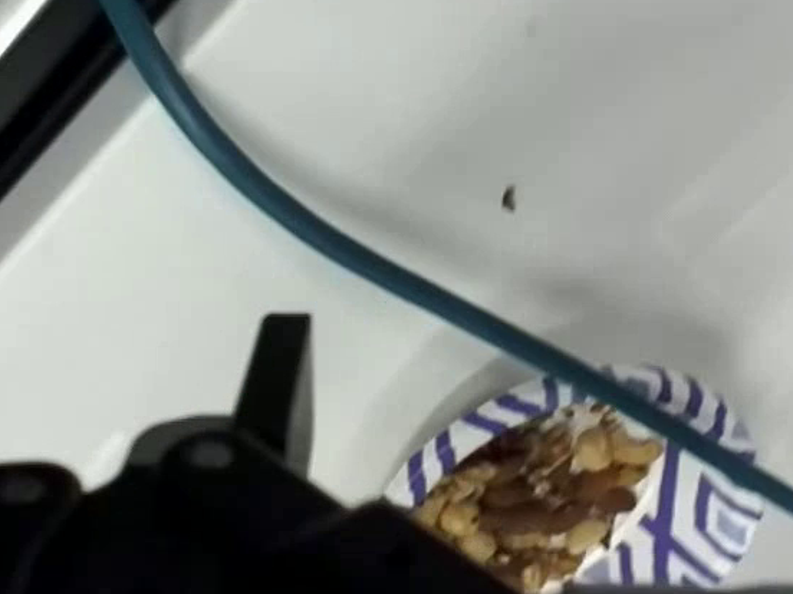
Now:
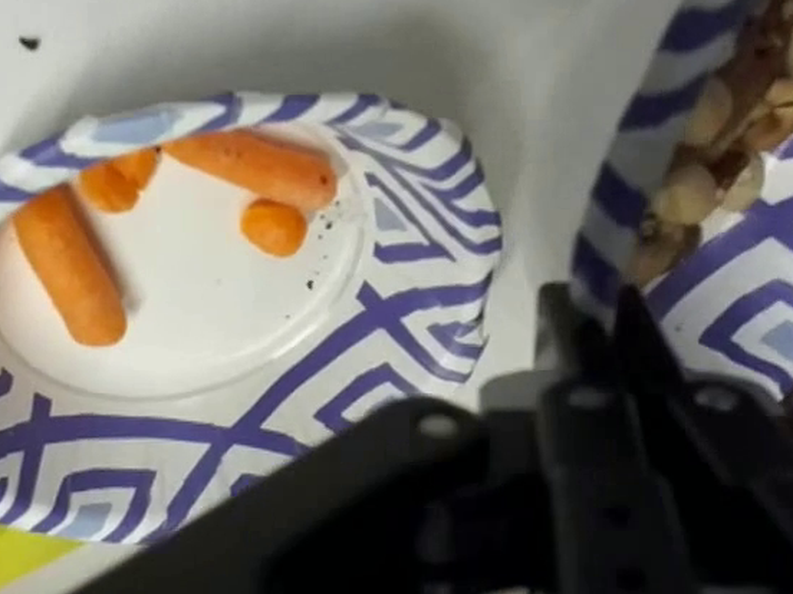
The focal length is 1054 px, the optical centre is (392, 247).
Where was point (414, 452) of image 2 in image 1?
on the gripper
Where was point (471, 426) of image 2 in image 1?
on the gripper
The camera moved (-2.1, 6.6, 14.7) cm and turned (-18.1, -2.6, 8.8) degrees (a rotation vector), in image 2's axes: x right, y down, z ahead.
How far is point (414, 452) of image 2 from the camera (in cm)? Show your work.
Match in image 1: it moves with the camera, so can't triangulate
Estimated depth: about 11.4 cm
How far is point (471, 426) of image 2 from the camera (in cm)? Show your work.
Match in image 1: it moves with the camera, so can't triangulate
Estimated depth: about 12.1 cm
